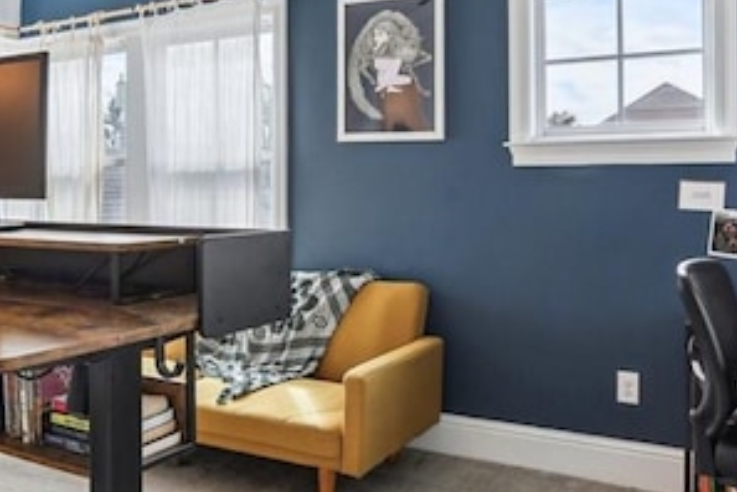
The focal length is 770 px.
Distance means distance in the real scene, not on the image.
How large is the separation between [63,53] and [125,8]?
514mm

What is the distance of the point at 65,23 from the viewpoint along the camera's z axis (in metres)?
4.44

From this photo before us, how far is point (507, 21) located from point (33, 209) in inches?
124

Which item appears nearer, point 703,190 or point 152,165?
point 703,190

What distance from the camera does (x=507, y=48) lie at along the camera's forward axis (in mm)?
3295

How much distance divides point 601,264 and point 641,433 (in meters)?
0.68

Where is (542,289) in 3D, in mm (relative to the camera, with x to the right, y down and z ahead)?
(727, 177, 3305)

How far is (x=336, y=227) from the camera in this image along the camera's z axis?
12.4 feet

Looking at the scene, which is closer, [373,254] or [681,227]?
[681,227]

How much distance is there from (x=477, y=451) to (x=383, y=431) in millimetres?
684

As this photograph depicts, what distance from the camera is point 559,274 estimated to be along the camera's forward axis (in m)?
3.26

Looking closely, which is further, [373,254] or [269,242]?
[373,254]

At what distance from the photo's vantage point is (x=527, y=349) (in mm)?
3356

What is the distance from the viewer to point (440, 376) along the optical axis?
345 centimetres

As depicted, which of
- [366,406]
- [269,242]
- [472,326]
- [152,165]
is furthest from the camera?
[152,165]

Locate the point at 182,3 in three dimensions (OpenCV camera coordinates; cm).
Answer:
(-100, -130, 403)

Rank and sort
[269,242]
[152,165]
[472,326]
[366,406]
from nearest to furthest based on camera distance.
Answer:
[269,242]
[366,406]
[472,326]
[152,165]

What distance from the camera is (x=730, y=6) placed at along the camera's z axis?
9.49ft

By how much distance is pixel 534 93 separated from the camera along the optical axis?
3274mm

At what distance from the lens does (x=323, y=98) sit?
3.76 m

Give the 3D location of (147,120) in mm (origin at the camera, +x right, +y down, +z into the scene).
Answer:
(-1237, -703, 4218)

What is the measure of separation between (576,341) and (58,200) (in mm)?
3096

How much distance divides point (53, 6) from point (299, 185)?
211 centimetres
